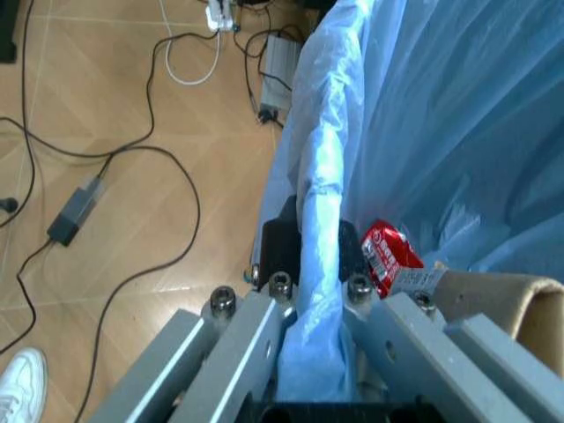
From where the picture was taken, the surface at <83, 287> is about 800 mm away.
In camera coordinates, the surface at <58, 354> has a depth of 745 mm.
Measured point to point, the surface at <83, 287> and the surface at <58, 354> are 136 mm apart.
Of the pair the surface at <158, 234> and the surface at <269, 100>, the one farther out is the surface at <269, 100>.
